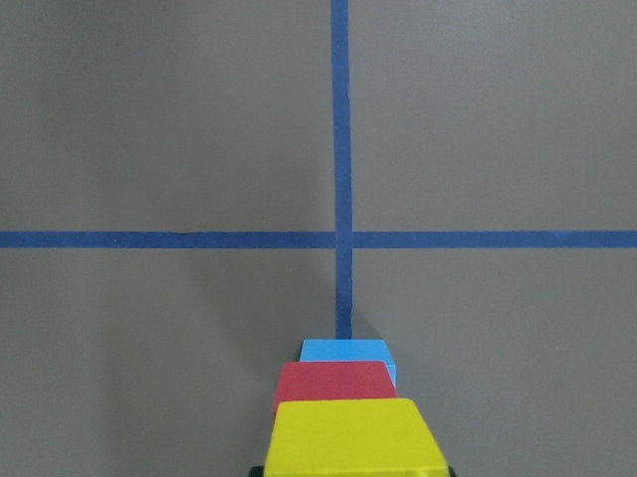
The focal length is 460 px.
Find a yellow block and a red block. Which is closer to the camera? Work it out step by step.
Yellow block: pixel (348, 437), depth ~ 14.2 cm
Red block: pixel (306, 380), depth ~ 20.4 cm
Depths: 14.2 < 20.4
Answer: yellow block
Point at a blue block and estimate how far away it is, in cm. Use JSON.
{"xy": [317, 350], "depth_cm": 25.9}
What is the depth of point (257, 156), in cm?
27.2
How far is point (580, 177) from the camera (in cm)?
26.7
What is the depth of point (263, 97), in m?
0.269
